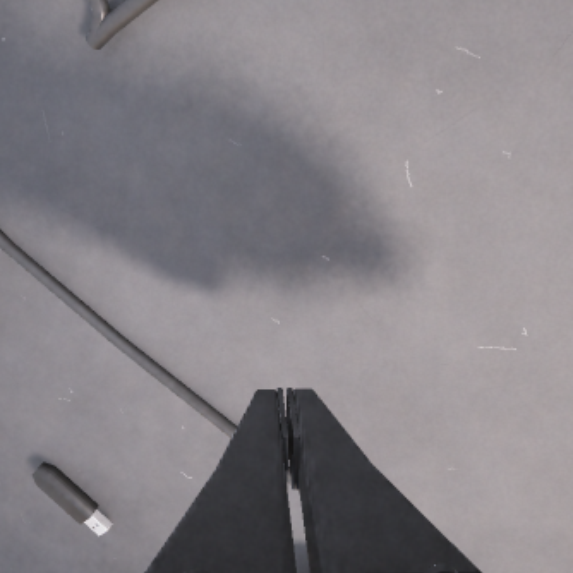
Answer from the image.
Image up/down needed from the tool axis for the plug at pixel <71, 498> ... Down
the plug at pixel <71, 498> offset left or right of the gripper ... Left by 102 millimeters
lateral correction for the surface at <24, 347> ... Left
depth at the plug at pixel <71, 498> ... 281 millimeters
